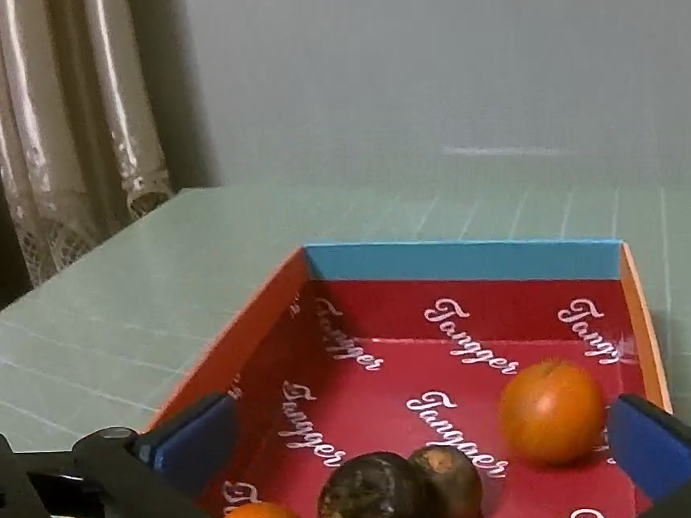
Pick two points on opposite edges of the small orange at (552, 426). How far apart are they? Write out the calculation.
Physical span ≈ 4.1 cm
Opposite edges: (552, 360), (552, 464)
Apparent span = 464 − 360 = 104 px
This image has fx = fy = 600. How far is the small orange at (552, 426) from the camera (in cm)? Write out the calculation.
Depth = focal length × physical span ÷ apparent span = 600 × 4.1 ÷ 104 = 23.7 cm
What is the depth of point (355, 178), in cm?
63.9
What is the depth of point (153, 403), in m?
0.292
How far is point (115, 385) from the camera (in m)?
0.309
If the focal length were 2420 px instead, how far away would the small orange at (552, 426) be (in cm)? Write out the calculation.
Depth = focal length × physical span ÷ apparent span = 2420 × 4.1 ÷ 104 = 95.4 cm
